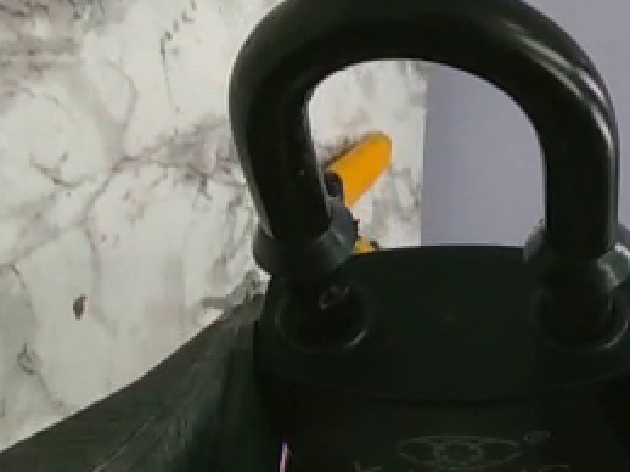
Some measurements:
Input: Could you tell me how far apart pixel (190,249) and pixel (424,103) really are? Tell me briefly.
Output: ~15.1 in
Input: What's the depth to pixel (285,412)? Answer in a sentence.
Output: The depth is 5.1 in.
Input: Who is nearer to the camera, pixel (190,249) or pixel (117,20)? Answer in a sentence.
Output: Pixel (117,20) is the nearer one.
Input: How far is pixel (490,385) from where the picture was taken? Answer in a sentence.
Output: It's roughly 4.6 in from the lens.
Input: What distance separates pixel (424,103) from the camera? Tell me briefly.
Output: Estimated at 32.0 in.
